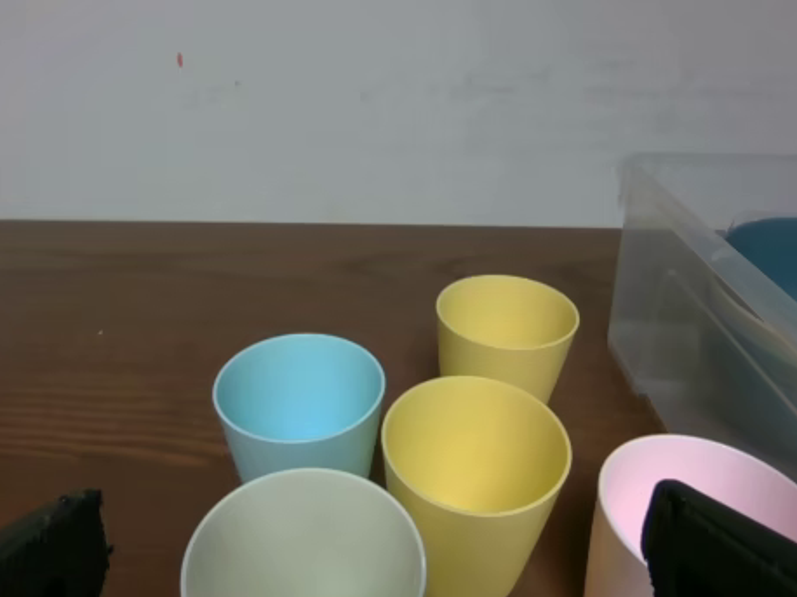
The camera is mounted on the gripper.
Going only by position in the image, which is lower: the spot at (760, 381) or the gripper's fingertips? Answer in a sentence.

The gripper's fingertips are lower in the image.

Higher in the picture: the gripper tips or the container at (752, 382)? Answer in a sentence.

The container at (752, 382) is higher in the picture.

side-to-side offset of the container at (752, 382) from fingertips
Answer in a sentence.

The lateral move that lines the hand up with the container at (752, 382) is 170 millimeters to the right.

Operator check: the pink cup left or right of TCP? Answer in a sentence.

The pink cup is positioned to the gripper's right.

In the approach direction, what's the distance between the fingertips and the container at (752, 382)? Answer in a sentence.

For the fingertips to be even with the container at (752, 382), the arm must advance 136 millimeters.

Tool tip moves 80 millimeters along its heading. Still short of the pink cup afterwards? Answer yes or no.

Yes

